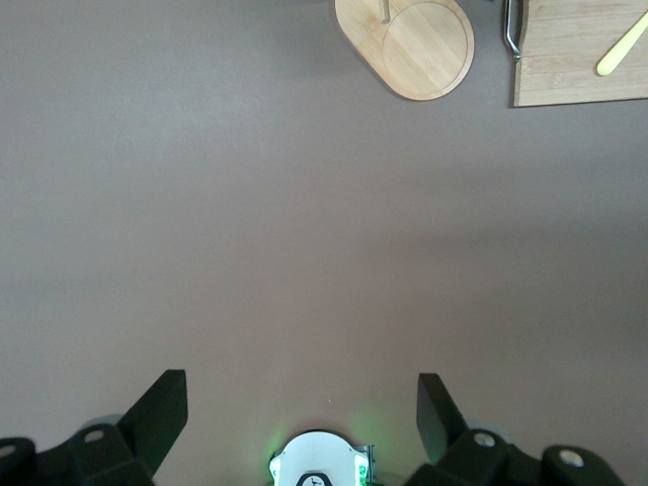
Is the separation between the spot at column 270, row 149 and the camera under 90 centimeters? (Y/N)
Y
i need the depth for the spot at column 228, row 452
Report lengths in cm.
75.6 centimeters, roughly.
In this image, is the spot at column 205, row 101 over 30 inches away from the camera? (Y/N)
N
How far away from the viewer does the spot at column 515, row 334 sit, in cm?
Around 67.6 centimeters.
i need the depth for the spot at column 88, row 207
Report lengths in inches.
Looks like 24.6 inches.
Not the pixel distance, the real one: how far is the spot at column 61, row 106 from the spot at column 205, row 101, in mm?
218 millimeters
